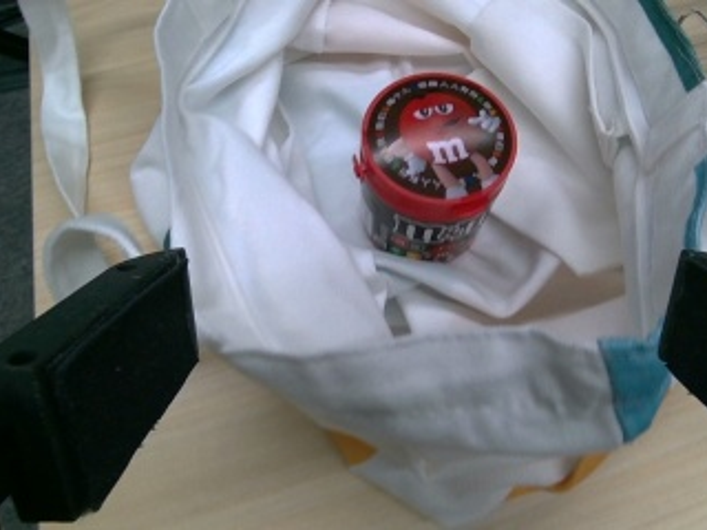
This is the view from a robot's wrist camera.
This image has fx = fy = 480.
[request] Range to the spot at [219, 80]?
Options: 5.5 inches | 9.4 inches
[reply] 9.4 inches
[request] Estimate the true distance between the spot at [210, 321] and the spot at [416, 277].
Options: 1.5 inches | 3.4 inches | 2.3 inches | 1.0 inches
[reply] 3.4 inches
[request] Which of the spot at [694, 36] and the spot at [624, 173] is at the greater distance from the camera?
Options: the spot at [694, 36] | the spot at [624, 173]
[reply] the spot at [694, 36]
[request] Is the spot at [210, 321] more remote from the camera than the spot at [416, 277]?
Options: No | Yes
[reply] No
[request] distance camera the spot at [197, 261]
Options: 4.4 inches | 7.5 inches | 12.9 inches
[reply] 7.5 inches
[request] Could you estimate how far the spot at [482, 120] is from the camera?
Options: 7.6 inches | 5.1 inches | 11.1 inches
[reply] 7.6 inches
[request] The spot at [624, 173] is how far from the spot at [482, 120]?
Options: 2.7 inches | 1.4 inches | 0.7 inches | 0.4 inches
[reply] 2.7 inches
